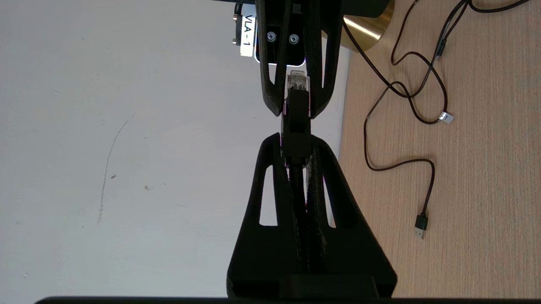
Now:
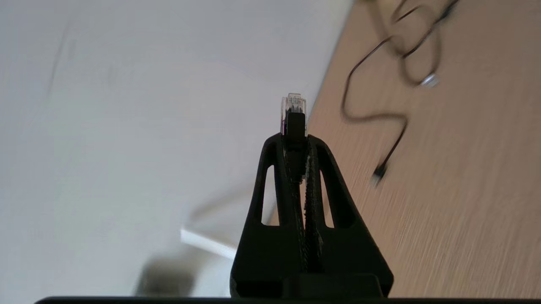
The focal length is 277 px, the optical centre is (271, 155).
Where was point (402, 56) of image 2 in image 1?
[409, 98]
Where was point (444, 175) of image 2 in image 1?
[492, 216]
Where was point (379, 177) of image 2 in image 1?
[423, 226]
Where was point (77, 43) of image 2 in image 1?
[115, 167]
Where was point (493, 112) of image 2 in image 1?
[523, 140]
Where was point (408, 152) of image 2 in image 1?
[445, 195]
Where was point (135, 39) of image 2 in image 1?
[161, 149]
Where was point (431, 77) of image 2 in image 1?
[444, 114]
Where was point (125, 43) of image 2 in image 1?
[154, 155]
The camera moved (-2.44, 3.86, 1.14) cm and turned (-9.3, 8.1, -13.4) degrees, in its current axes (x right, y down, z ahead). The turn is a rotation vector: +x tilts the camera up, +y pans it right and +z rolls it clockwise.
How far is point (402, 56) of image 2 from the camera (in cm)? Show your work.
In image 1: (409, 98)
Lens distortion: small
With the camera's turn undone = (409, 98) rotated by (9.3, -8.1, 13.4) degrees = (381, 84)
Parallax in y = 84 − 56 = 28 px
Pixels from centre = 84 − 155 = -71 px
Depth = (focal length × move down − pixels from centre × move ahead) / parallax = (277 × 3.86 − (-71) × 1.14) / 28 = (1069.22 − (-80.94)) / 28 = 1150.16 / 28 = 41.1 cm
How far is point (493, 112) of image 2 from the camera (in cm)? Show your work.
In image 1: (523, 140)
Lens distortion: small
With the camera's turn undone = (523, 140) rotated by (9.3, -8.1, 13.4) degrees = (462, 148)
Parallax in y = 148 − 112 = 36 px
Pixels from centre = 148 − 155 = -7 px
Depth = (focal length × move down − pixels from centre × move ahead) / parallax = (277 × 3.86 − (-7) × 1.14) / 36 = (1069.22 − (-7.98)) / 36 = 1077.2 / 36 = 29.9 cm
